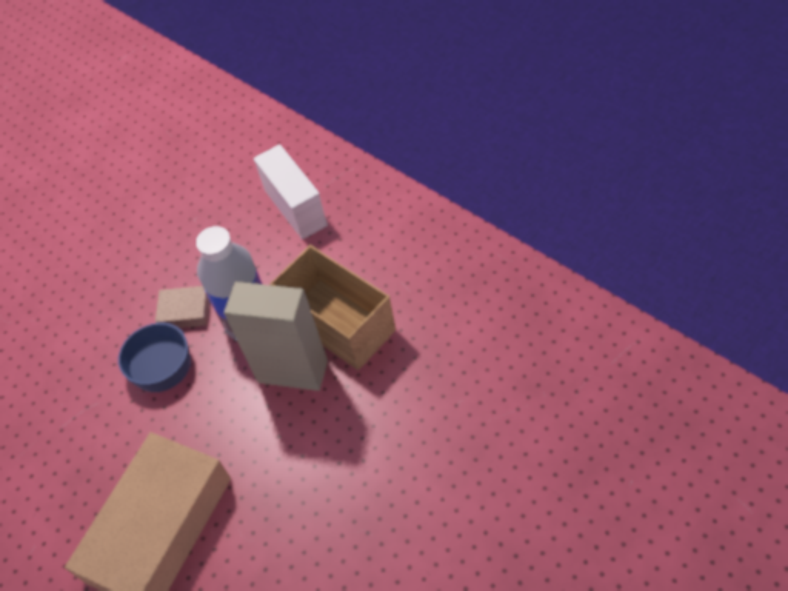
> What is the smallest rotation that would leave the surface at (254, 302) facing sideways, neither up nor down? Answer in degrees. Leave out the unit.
90
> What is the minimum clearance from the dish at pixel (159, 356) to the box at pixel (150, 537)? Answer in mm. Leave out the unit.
61
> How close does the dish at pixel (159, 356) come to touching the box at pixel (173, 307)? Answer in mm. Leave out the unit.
9
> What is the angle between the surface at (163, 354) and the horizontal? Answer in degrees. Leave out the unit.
0
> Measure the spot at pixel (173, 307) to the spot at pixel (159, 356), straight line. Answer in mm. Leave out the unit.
54
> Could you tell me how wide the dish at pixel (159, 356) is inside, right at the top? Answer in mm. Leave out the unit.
66
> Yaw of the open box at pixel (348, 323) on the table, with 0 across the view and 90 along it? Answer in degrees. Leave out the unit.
40
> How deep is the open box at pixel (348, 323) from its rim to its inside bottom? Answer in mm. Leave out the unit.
59
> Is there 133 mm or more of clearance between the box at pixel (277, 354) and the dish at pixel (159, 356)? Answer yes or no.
No.
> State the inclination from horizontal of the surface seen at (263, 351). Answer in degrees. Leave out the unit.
90
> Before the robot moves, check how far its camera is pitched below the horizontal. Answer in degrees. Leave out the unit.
55
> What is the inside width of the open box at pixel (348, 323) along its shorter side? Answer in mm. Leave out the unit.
55
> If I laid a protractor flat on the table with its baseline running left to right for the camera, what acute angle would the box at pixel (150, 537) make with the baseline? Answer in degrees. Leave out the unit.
66
